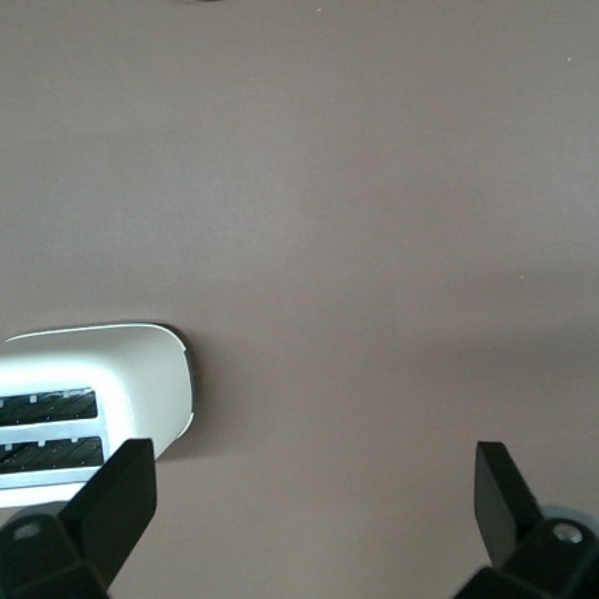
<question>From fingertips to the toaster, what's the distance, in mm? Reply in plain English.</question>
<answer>Roughly 446 mm.</answer>
